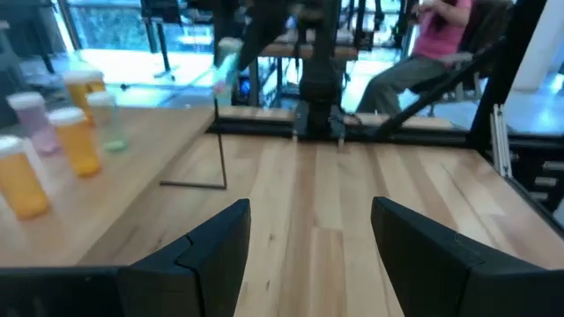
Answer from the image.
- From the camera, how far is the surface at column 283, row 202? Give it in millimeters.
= 481
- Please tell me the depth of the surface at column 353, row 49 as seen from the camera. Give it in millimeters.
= 1917
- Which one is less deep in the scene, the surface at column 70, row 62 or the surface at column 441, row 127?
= surface at column 441, row 127
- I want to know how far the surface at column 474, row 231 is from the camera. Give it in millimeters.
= 427
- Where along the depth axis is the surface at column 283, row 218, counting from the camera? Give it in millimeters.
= 446
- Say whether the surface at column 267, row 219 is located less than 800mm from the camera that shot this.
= Yes
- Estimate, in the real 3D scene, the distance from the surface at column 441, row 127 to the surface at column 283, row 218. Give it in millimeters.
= 507
